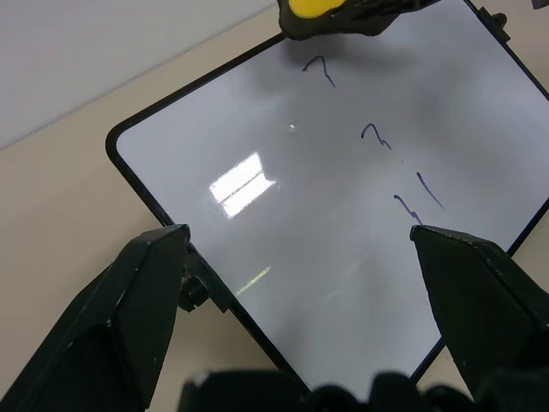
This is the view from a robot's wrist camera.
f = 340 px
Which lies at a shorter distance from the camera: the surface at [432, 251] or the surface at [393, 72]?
surface at [432, 251]
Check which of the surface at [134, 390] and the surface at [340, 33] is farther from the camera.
surface at [340, 33]
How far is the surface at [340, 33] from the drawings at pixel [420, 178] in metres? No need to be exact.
0.09
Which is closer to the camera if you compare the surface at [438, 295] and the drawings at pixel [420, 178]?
surface at [438, 295]
